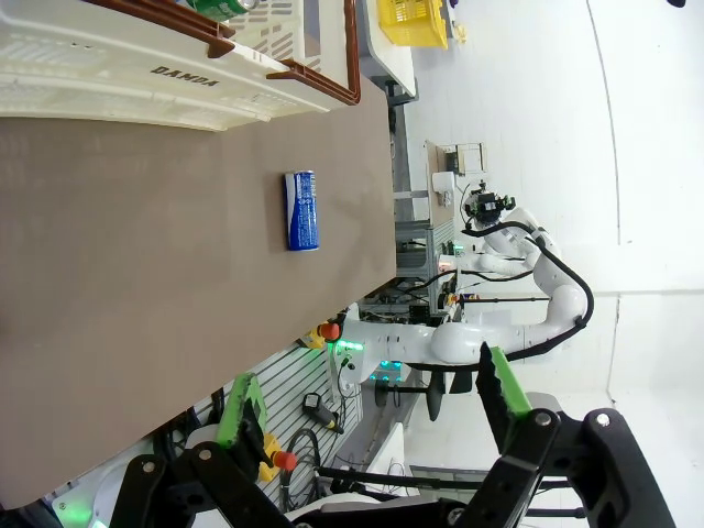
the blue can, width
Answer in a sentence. In reality, the blue can is 5.0 cm wide.
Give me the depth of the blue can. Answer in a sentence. The camera is separated from the blue can by 64.7 cm.
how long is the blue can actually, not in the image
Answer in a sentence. Measured along its longest side, the blue can is about 13.0 cm.
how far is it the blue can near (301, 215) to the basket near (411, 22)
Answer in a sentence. distance from the blue can near (301, 215) to the basket near (411, 22) is roughly 113.4 cm
